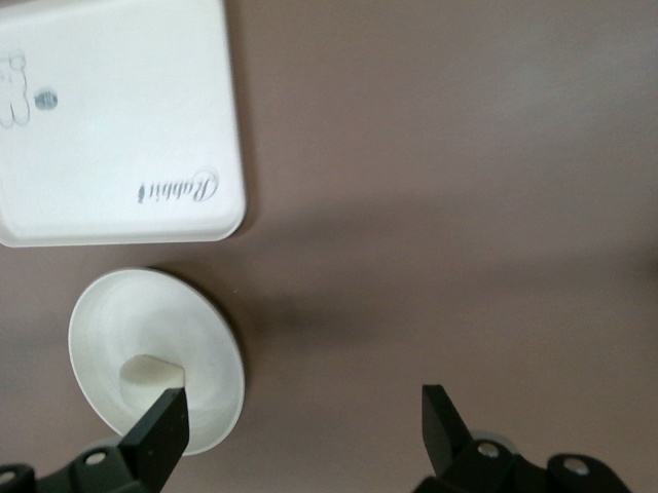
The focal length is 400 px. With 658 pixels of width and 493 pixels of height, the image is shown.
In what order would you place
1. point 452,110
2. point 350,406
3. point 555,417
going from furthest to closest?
point 350,406
point 555,417
point 452,110

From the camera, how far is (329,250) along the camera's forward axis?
1.109 ft

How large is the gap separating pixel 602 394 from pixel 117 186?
452mm

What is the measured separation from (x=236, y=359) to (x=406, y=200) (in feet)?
0.688

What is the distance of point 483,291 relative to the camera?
1.029 ft

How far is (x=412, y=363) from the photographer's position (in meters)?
0.342

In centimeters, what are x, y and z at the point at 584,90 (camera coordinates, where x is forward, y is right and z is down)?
(26.8, 17.2, -10.7)

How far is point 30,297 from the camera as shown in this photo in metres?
0.439

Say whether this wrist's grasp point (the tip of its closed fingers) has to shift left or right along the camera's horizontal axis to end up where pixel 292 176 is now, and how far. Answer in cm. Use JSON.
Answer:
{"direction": "left", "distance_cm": 2.2}

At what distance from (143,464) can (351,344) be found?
250mm

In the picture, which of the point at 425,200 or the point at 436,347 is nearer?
the point at 425,200

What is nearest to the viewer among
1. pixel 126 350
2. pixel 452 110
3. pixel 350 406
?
pixel 452 110

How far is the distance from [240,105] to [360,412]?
11.46 inches

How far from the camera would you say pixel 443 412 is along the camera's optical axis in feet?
0.411

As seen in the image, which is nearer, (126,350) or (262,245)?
(262,245)

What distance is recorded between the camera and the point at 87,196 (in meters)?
0.381

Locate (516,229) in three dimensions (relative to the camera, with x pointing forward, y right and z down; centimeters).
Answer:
(29.8, 13.9, -1.4)

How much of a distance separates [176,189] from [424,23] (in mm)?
244

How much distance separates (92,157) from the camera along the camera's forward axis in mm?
371

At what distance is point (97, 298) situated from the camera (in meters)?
0.390

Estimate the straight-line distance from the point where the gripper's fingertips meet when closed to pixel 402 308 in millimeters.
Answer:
184

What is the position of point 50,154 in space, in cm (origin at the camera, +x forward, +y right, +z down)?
(38.1, -27.2, -9.1)

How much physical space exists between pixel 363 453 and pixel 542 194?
27.8 cm

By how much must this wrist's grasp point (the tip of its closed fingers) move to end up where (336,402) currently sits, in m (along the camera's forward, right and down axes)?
(0.205, 0.016, 0.083)

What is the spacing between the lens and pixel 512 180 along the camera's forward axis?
29.1 cm

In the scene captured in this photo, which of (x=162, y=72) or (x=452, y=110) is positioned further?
(x=162, y=72)

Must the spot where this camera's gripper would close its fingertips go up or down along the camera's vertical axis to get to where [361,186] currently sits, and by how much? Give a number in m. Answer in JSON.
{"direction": "up", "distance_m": 0.109}
